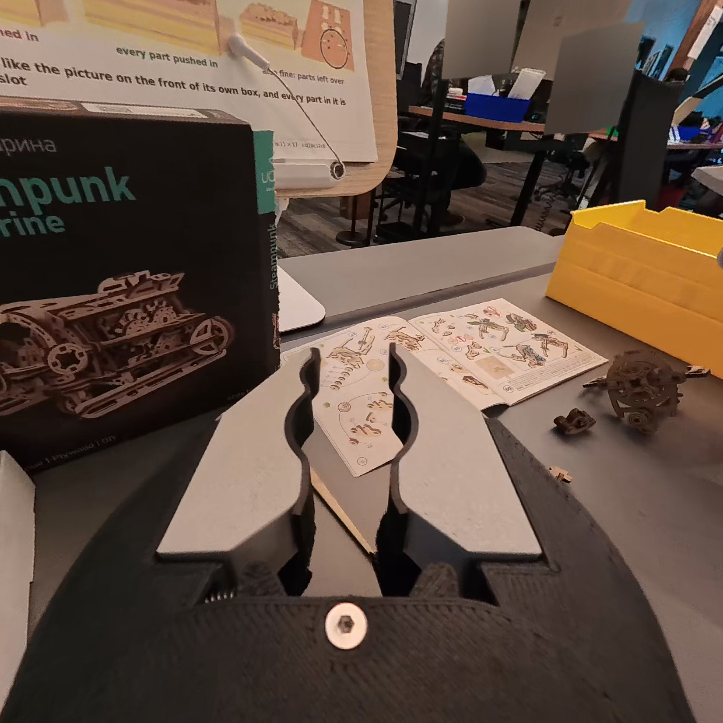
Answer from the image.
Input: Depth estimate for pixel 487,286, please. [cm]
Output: 48.7 cm
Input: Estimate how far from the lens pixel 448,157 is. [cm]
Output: 237.1 cm
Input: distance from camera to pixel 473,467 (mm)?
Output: 79 mm
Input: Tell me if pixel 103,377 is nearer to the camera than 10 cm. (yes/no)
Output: No
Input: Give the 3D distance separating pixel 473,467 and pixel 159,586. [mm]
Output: 65 mm
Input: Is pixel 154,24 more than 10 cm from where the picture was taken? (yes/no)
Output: Yes
